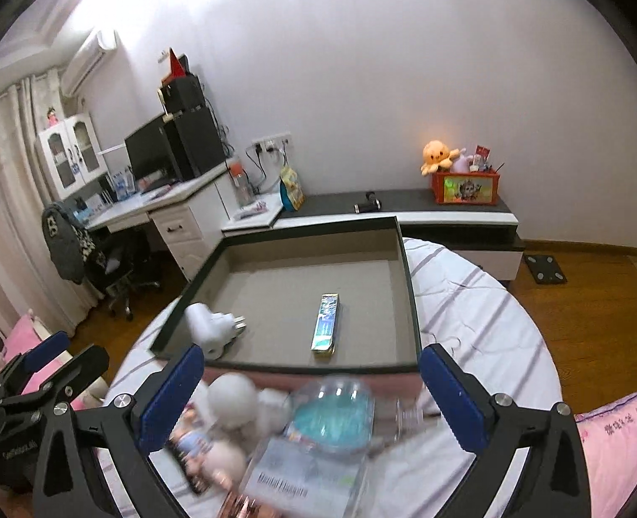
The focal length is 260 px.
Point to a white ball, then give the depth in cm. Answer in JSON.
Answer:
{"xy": [231, 398], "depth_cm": 17.0}

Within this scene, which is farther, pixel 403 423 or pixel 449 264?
pixel 449 264

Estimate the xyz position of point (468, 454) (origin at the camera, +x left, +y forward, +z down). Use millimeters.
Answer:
(-123, 137, 154)

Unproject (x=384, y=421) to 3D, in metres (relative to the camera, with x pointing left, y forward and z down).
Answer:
(-0.058, 0.185, 0.137)

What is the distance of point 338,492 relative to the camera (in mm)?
122

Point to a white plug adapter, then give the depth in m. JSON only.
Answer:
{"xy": [208, 329], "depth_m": 0.258}

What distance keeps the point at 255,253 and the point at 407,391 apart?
1.031 feet

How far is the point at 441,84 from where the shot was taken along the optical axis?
3.121 ft

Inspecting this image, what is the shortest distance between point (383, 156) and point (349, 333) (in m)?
1.209

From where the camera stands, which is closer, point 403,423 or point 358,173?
point 403,423

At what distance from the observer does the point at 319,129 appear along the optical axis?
1256 millimetres

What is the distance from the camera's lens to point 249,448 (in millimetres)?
172

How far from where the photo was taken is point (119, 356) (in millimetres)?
1235

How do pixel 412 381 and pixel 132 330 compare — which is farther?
pixel 132 330

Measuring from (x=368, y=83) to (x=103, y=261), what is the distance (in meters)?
1.981

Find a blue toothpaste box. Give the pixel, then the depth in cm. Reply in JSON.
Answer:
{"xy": [327, 323], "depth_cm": 26.9}

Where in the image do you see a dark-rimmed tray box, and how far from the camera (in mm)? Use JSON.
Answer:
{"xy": [414, 321], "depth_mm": 207}

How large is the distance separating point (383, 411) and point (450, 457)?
77 mm

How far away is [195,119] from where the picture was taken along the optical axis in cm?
112.1

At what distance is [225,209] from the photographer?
1.350 m

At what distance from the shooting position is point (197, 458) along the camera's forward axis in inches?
5.97
